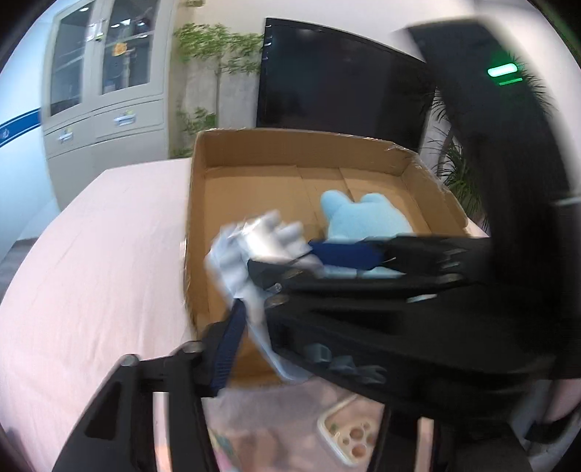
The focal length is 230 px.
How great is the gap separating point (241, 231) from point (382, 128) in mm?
1362

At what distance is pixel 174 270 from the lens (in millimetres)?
314

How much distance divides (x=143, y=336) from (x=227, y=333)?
221 millimetres

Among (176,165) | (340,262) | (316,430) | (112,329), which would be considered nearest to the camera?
(340,262)

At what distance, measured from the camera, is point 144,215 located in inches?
16.78

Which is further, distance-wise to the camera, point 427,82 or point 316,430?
point 427,82

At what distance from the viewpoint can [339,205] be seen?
27.7 cm

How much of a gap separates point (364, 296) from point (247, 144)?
0.346 meters

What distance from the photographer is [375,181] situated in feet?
1.454

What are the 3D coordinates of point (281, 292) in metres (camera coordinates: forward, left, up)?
(0.094, 0.004, -0.024)

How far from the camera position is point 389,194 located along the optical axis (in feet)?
1.411

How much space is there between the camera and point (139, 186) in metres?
0.547

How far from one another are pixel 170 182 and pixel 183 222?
0.783 ft

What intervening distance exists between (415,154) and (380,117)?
36.12 inches

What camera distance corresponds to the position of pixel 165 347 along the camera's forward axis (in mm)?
213

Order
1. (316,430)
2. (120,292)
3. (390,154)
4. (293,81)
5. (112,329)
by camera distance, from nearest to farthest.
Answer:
(316,430) < (112,329) < (120,292) < (390,154) < (293,81)

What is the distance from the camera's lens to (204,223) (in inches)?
11.84

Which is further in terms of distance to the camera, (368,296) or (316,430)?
(316,430)

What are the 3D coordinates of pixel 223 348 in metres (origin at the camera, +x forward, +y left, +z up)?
(0.076, 0.026, -0.043)

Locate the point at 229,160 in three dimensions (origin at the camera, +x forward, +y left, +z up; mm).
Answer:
(370, 106, 133)

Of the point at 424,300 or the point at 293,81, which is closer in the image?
the point at 424,300

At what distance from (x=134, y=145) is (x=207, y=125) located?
0.469m

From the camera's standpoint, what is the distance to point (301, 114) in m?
1.052
